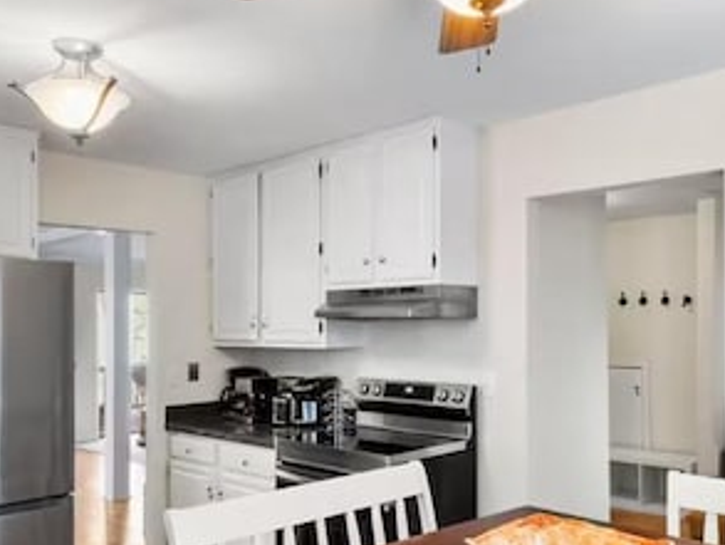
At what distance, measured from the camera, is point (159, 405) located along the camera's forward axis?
4.65 meters

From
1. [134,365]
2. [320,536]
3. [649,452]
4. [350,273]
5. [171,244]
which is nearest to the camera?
[320,536]

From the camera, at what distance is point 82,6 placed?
86.6 inches

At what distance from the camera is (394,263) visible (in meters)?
3.76

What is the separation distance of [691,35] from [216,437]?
2.97 m

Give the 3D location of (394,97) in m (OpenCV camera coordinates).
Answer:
(0.13, -0.71, 3.23)

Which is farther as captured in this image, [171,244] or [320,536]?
[171,244]

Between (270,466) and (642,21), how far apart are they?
8.55 feet

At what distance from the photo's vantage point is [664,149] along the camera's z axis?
3.11m

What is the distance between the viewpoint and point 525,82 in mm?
3034

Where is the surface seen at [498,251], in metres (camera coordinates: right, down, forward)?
(0.62, -0.10, 3.71)

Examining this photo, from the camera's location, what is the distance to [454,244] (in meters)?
3.63

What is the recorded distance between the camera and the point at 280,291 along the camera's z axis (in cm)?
440

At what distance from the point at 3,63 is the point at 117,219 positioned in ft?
6.06

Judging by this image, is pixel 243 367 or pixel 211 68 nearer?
pixel 211 68

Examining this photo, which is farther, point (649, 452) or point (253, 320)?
point (649, 452)

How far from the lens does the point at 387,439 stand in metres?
3.90

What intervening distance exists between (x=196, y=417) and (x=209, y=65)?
8.24 ft

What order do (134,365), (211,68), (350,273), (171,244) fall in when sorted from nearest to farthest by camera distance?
1. (211,68)
2. (350,273)
3. (171,244)
4. (134,365)

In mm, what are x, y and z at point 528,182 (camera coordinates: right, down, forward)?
(733, -406, 3595)

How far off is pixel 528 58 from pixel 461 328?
5.00 ft

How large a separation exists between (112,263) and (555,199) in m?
4.05

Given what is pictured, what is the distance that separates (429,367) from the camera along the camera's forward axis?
13.3ft
